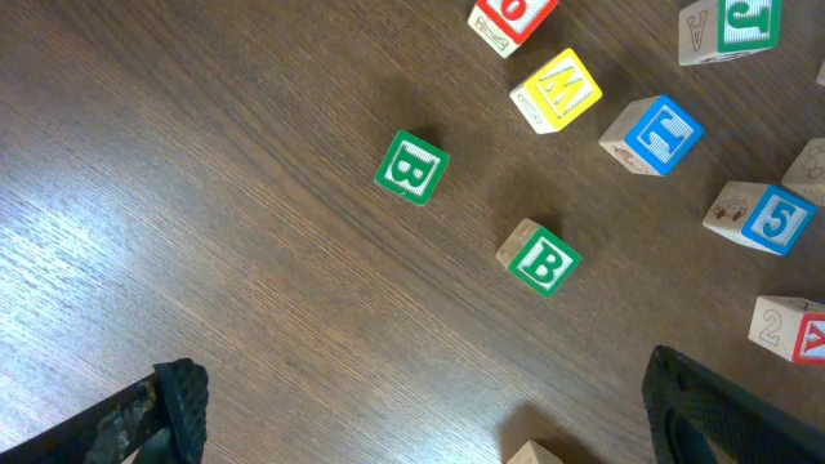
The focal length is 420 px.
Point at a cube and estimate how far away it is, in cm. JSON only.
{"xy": [757, 217], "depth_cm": 22.2}
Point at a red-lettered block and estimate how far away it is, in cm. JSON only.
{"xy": [513, 23], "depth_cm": 20.4}
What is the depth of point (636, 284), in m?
0.260
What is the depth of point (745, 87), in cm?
23.9
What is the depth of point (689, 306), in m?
0.263
